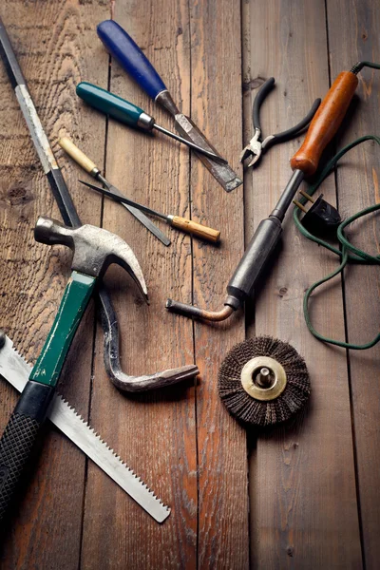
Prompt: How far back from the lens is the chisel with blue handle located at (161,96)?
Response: Its depth is about 42.0 inches.

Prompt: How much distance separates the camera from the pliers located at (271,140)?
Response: Roughly 41.5 inches.

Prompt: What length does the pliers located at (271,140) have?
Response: Maybe 4.5 inches.

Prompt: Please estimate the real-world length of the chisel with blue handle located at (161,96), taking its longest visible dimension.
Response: It's 9.9 inches long.

